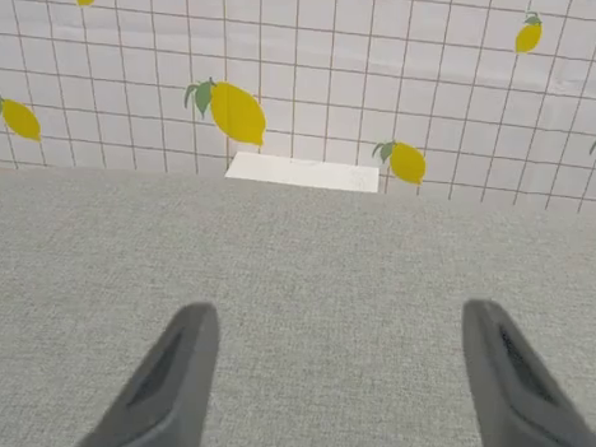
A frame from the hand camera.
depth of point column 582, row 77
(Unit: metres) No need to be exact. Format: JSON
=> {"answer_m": 0.85}
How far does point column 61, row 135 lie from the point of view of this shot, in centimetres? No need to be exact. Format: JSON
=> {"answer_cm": 101}
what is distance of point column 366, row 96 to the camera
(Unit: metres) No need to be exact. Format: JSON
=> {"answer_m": 0.91}
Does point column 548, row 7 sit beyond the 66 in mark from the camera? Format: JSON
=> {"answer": false}
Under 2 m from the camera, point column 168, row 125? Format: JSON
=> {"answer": true}
